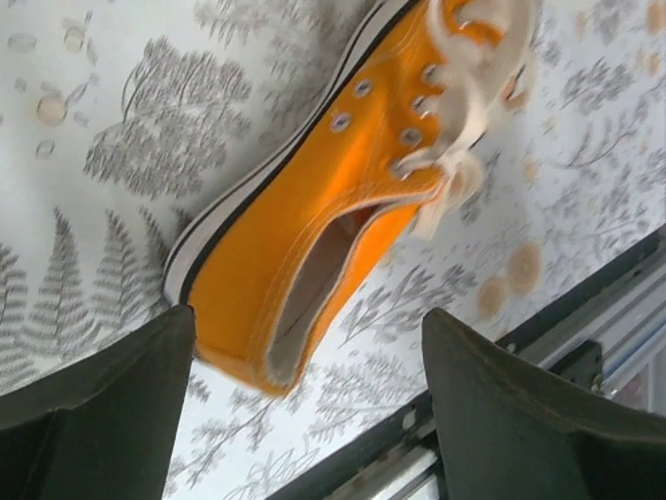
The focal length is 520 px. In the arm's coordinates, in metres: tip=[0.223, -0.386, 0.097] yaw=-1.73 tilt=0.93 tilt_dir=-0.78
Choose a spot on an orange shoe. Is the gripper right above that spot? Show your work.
Orange shoe: at (275, 257)
Spot straight below the gripper: (251, 296)
Error right in the image: about 0.011 m
Error up in the image: about 0.012 m
Image right, in the arm's axes = (cos(yaw), sin(yaw)) = (cos(-1.73), sin(-1.73)) = (-0.159, -0.987)
Image up, in the arm's axes = (-sin(yaw), cos(yaw)) = (0.987, -0.159)
Move = error right * image right + error up * image up = 0.011 * (-0.159, -0.987) + 0.012 * (0.987, -0.159) = (0.010, -0.013) m
Target = tip + move = (0.223, -0.386) + (0.010, -0.013) = (0.233, -0.399) m
Distance to move = sqrt(0.010^2 + (-0.013)^2) = 0.016 m
Lined up (within 0.02 m)? 0.016 < 0.02, so yes
